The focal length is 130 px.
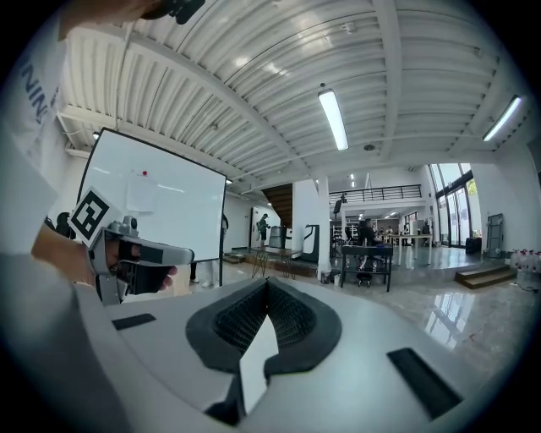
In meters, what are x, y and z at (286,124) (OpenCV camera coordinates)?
(0.313, -1.538, 1.942)

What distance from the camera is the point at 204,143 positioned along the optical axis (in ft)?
7.938

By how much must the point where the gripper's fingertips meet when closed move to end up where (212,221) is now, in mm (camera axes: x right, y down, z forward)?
(-545, 22, 1108)

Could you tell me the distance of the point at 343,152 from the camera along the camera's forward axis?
8.339 ft

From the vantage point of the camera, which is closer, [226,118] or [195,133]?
[226,118]

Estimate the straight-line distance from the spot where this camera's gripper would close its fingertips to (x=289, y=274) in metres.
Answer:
3.545

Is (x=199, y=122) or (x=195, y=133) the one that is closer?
(x=199, y=122)

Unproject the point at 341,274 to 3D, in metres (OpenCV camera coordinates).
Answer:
(1.603, 1.321, 2.397)

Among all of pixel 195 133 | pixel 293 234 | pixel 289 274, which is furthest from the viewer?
pixel 293 234

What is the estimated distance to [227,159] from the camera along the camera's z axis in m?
3.131

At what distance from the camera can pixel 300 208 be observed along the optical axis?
3984 mm

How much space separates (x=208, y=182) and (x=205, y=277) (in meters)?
2.040

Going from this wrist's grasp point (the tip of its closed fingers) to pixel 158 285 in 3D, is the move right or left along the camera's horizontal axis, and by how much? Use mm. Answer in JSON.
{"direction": "left", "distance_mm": 177}

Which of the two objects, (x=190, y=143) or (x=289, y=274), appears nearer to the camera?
(x=190, y=143)

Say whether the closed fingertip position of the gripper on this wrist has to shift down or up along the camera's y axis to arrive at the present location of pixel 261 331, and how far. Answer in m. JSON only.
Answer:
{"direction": "down", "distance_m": 0.828}

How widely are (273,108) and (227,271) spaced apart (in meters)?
3.812

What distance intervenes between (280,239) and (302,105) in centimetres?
422.9

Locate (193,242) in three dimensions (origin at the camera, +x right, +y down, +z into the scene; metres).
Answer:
(-0.656, 0.255, 1.028)

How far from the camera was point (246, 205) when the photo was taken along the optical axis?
5862 millimetres

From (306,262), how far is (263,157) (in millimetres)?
3033

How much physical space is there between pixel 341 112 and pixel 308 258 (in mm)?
3454

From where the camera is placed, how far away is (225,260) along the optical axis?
13.932 ft

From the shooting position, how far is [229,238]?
5.143 m

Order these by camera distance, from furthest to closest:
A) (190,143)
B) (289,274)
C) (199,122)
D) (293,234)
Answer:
(293,234), (289,274), (190,143), (199,122)

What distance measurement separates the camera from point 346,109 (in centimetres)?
143.4

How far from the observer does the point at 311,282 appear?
2.664 m

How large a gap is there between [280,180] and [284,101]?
2.503m
